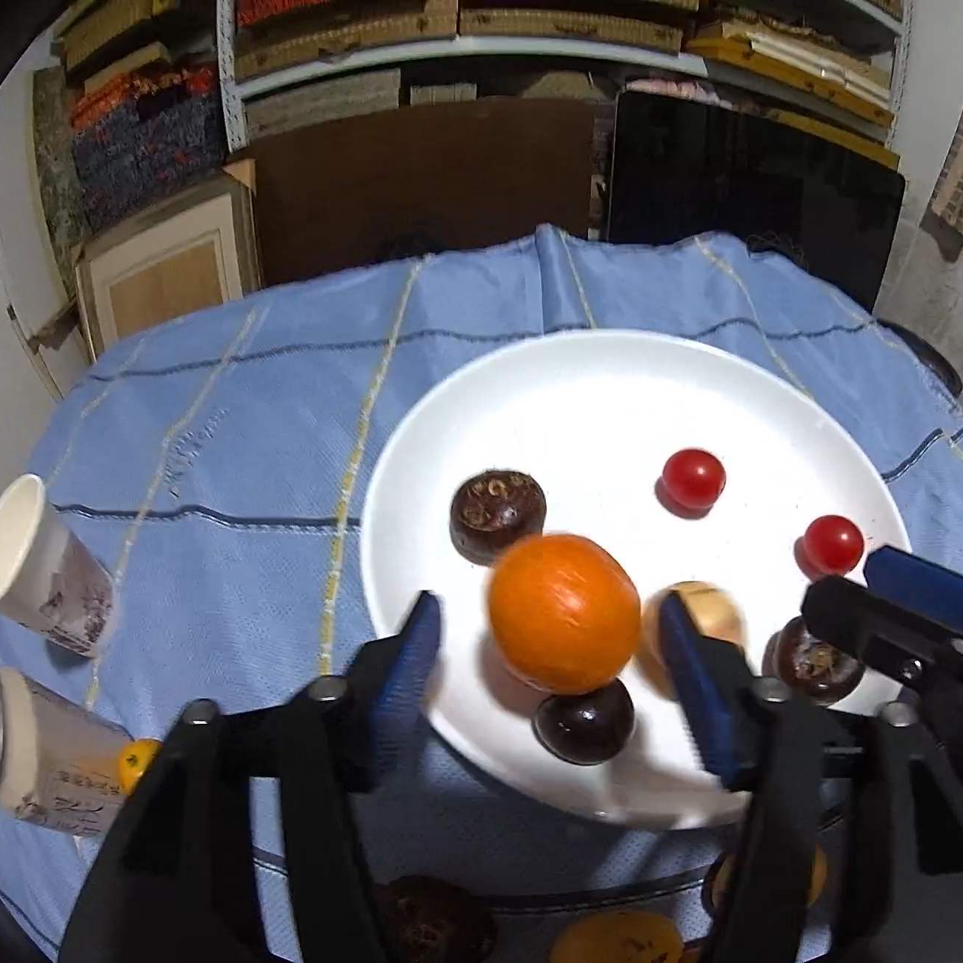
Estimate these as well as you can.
> Set the gripper width for the large orange at column 564, row 610: how wide is it? Say it as you would aloud.
Forty millimetres.
